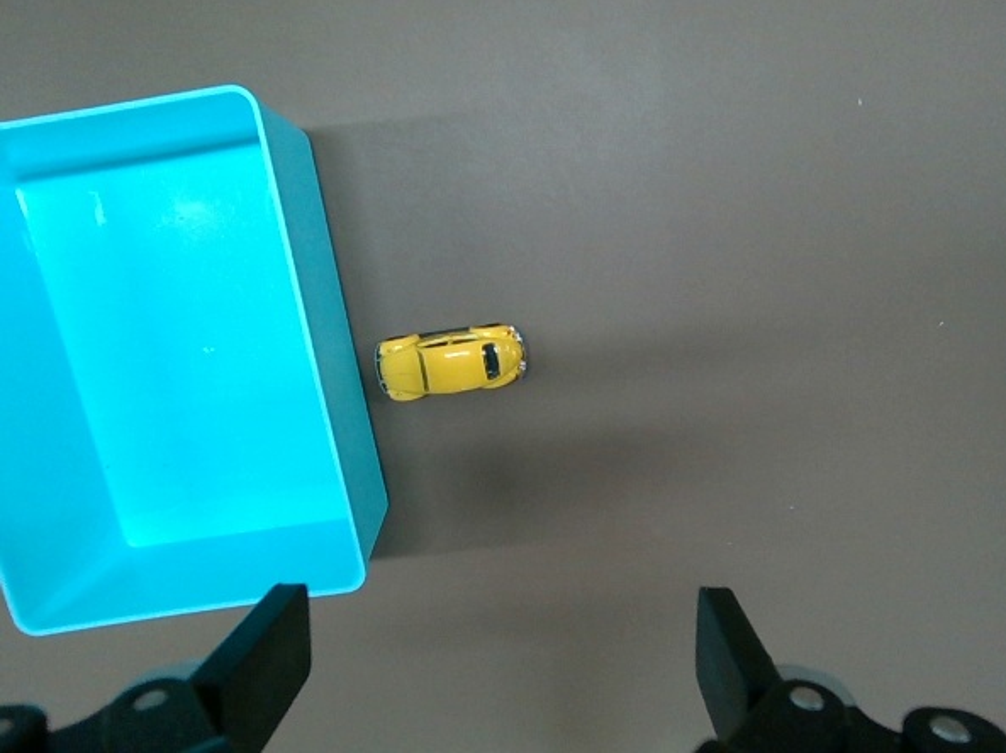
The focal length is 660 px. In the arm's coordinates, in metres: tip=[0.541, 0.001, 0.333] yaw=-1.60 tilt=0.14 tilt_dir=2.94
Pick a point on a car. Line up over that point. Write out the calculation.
Car: at (450, 362)
Going straight down, the gripper lands at: (545, 335)
Gap right in the picture ≈ -0.066 m
Gap up in the picture ≈ -0.011 m
Picture right, in the arm's axes = (cos(yaw), sin(yaw)) = (cos(-1.60), sin(-1.60)) = (-0.029, -1.000)
Picture up, in the arm's axes = (-sin(yaw), cos(yaw)) = (1.000, -0.029)
Move = gap right × picture right + gap up × picture up = -0.066 × (-0.029, -1.000) + (-0.011) × (1.000, -0.029) = (-0.009, 0.066) m
Goal = tip + move = (0.541, 0.001) + (-0.009, 0.066) = (0.532, 0.067) m
Distance to move = √((-0.009)² + 0.066²) = 0.067 m
Lined up before moving (within 0.02 m)? 0.067 ≥ 0.02, so no
